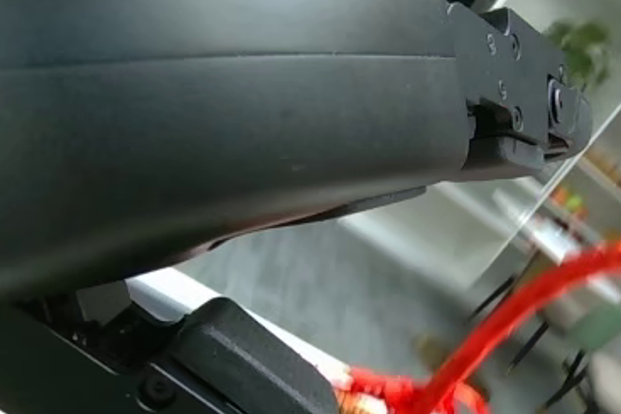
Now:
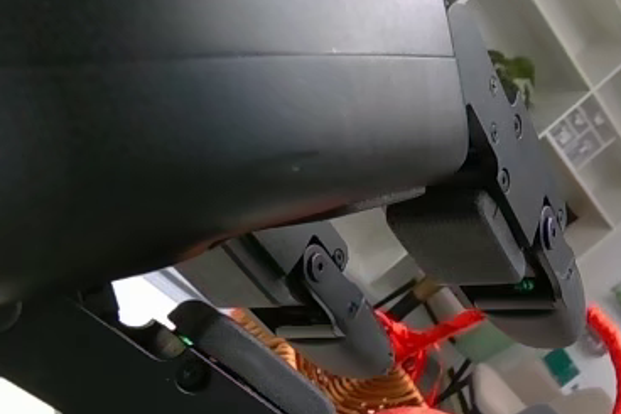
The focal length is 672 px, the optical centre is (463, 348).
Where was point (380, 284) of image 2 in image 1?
[480, 286]
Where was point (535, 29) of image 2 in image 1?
out of view
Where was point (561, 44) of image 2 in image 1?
out of view
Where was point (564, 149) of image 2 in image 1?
out of view
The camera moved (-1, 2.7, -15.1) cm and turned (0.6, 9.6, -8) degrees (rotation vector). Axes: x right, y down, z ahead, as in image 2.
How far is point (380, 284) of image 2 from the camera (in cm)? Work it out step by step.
Match in image 1: (480, 286)
Lens distortion: small
Without the rotation = (480, 286) rotated by (-0.6, -9.6, 8) degrees = (375, 288)
Parallax in x = 375 − 380 = -5 px, too small to triangulate
Estimated depth ≈ 389.0 cm
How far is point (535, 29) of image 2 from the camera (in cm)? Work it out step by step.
Match in image 1: out of view, so can't triangulate
Estimated depth ≈ 356.7 cm
